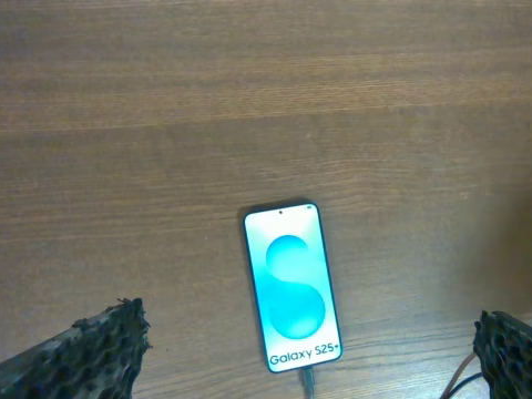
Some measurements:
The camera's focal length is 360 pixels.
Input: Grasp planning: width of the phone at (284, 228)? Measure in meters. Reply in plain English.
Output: The breadth of the phone at (284, 228) is about 0.073m.
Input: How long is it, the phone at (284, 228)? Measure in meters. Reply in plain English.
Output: The longest side of the phone at (284, 228) is approximately 0.157m.
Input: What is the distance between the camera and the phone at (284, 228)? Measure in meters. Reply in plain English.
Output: The range from the camera to the phone at (284, 228) is 0.352m.
